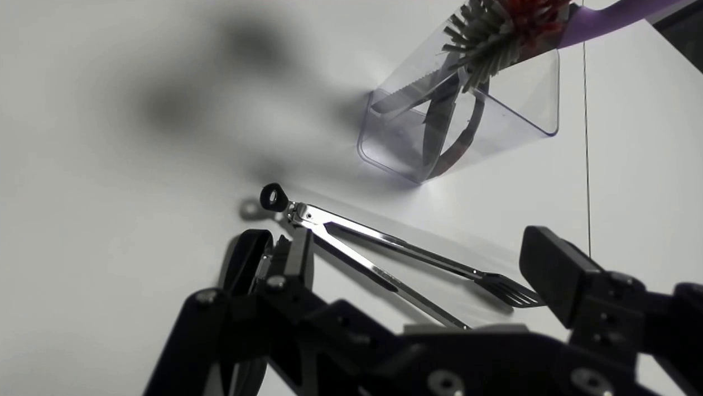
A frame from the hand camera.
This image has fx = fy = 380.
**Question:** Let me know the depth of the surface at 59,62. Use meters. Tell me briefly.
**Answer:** 0.295m, roughly.

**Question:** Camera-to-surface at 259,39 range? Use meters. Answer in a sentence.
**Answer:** The depth is 0.388m.

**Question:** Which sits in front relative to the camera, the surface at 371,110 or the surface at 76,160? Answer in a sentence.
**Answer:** I'd say the surface at 76,160.

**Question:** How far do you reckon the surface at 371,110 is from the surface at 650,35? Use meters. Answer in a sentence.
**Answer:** My estimate is 0.852m.

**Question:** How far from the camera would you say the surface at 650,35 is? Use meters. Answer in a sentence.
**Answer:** The surface at 650,35 sits about 0.891m away.

